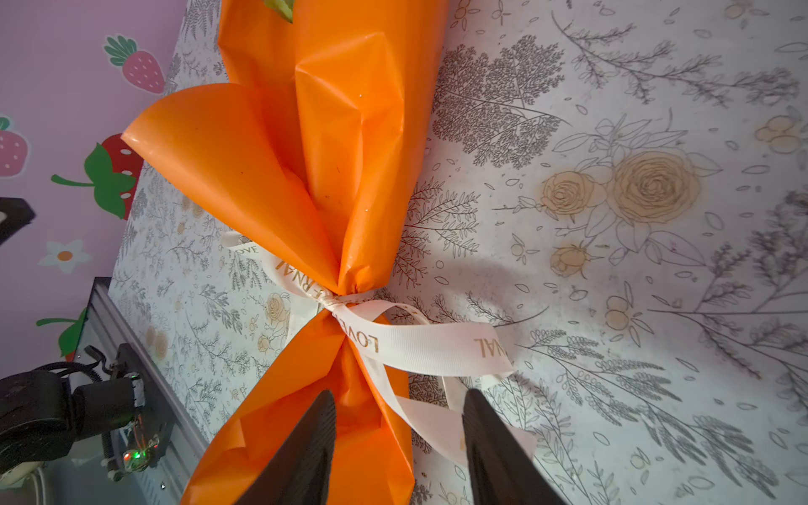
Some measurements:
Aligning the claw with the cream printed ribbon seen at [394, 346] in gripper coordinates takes 0.001 metres left and 0.022 metres down.
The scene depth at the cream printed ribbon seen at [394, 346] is 0.147 metres.
